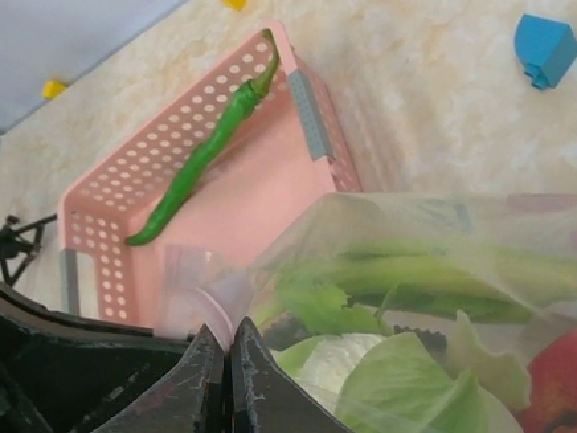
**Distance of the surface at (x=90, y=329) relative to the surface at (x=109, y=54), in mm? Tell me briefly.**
Around 654 millimeters, point to point.

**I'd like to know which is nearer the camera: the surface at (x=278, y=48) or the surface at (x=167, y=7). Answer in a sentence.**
The surface at (x=278, y=48) is nearer.

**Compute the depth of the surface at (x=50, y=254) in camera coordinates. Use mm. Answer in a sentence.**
It's roughly 710 millimeters from the lens.

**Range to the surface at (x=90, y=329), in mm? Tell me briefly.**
Approximately 244 millimeters.

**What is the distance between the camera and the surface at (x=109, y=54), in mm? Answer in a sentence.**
Its depth is about 810 millimeters.

